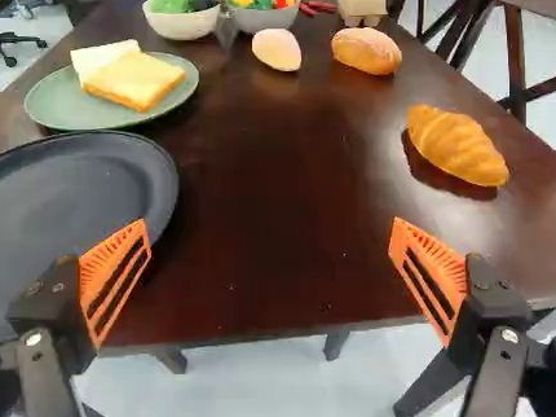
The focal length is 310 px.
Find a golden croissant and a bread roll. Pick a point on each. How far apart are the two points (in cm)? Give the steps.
Golden croissant: at (454, 148), depth ≈ 34.0 cm
Bread roll: at (366, 49), depth ≈ 52.4 cm
Gap across the image ≈ 18.3 cm
Depth gap = 52.4 - 34.0 = 18.4 cm
Total distance = √(gap across the image² + depth gap²) = √(18.3² + 18.4²) = 26.0 cm
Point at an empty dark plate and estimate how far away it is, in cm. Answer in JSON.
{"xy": [30, 219], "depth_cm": 29.3}
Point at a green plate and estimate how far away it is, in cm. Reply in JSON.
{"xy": [52, 104], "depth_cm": 43.6}
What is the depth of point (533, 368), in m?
0.100
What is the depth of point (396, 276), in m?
0.254
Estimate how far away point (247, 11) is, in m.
0.598
